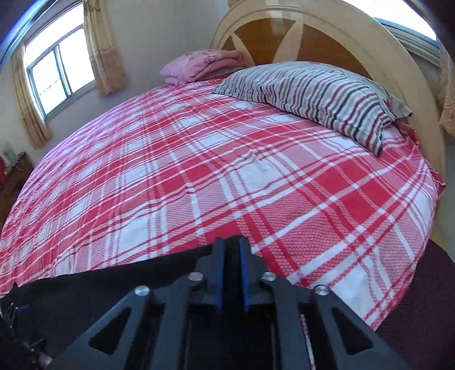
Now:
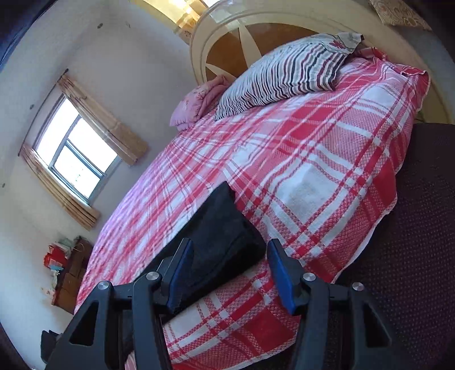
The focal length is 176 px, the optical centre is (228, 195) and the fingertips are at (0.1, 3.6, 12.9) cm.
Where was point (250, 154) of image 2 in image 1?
[270, 182]
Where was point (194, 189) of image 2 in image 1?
[164, 174]
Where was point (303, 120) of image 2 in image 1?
[354, 185]
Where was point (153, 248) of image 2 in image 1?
[91, 237]
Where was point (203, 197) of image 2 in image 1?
[179, 205]
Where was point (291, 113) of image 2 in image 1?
[335, 157]
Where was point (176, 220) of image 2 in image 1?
[131, 212]
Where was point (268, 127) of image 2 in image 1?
[300, 155]
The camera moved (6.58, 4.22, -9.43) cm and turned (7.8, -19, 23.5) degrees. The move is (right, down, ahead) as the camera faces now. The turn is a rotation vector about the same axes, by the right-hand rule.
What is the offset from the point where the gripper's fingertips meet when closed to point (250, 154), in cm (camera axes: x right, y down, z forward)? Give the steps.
Same point in image 1: (270, 182)
Lens distortion: small
With the camera's turn undone = (270, 182) rotated by (-7.8, 19, -23.5) degrees = (332, 175)
Disparity in x = 332 - 250 = 82 px
Pixels from centre = 332 - 228 = 104 px
Depth = (focal length × move right - pixels from centre × move ahead) / disparity = (176 × 6.58 - 104 × (-9.43)) / 82 = (1158.08 - (-980.72)) / 82 = 2138.8 / 82 = 26.1 cm
Right of the camera ≈ 3.3 cm
Down from the camera ≈ -6.3 cm
From the fingertips = (right, down, depth) - fingertips = (3.3, -6.3, 26.1) - (0.1, 3.6, 12.9) = (3.2, -9.9, 13.2) cm
Between the fingers? no
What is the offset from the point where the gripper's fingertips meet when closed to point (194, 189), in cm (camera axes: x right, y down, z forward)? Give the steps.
Same point in image 1: (164, 174)
Lens distortion: too large to triangulate
Depth ≈ 38.0 cm
Right of the camera = (x - centre x) × depth / focal length = (194 - 228) × 38.0 / 176 = -7.3 cm
Down from the camera = (y - centre y) × depth / focal length = (189 - 195) × 38.0 / 176 = -1.3 cm
From the fingertips = (right, down, depth) - fingertips = (-7.3, -1.3, 38.0) - (0.1, 3.6, 12.9) = (-7.4, -4.9, 25.1) cm
Between the fingers? no
